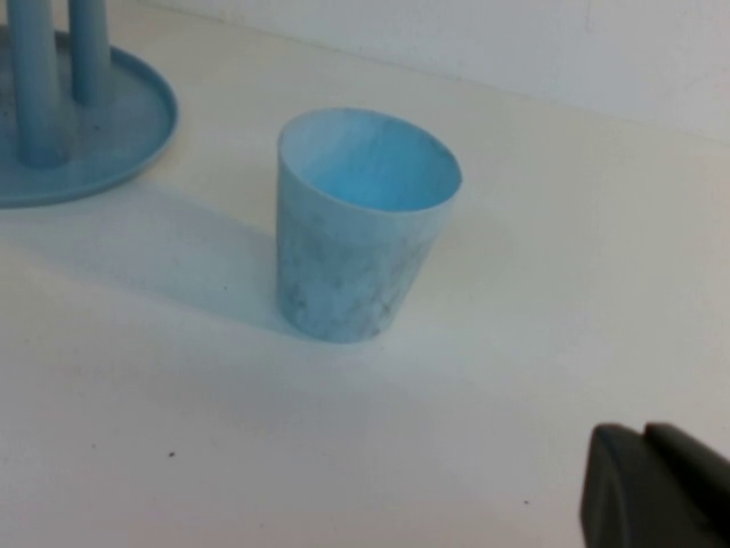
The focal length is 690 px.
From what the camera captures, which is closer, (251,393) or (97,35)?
(251,393)

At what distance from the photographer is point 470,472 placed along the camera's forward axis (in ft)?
0.939

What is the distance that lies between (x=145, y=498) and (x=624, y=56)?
0.492 meters

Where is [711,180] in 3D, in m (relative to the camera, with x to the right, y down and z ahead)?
(0.265, -0.082, 0.532)

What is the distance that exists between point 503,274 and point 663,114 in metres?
0.293

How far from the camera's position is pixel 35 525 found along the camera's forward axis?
232 millimetres

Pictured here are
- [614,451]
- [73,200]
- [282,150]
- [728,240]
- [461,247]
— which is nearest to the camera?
[614,451]

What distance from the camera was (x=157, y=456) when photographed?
10.23 inches

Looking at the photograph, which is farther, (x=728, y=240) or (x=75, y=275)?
(x=728, y=240)

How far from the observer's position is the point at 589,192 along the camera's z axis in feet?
1.570

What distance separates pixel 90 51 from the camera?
0.402 metres

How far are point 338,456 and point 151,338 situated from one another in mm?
96

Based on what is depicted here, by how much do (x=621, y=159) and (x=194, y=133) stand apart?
31.5 cm

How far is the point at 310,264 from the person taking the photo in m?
0.286

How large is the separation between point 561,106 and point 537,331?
0.285 metres

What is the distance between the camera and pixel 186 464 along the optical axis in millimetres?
260

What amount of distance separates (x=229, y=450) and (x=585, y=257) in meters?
0.253

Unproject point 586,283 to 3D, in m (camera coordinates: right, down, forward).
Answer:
(0.129, -0.003, 0.399)

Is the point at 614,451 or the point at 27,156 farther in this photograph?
the point at 27,156

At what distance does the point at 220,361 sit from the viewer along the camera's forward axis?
0.981 feet

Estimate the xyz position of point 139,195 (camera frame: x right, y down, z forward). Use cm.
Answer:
(-11.8, -4.9, 36.9)

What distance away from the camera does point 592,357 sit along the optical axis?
0.354 meters

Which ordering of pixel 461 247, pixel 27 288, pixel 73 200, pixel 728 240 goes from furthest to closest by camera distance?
pixel 728 240
pixel 461 247
pixel 73 200
pixel 27 288
